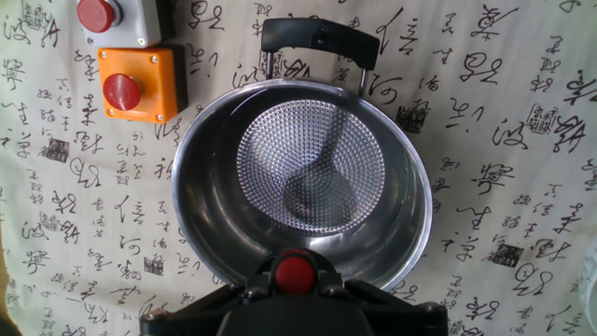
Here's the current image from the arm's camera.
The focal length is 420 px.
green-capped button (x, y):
Not visible.
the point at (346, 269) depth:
53 cm.
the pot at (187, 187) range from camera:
48 cm.
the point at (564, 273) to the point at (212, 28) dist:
53 cm.
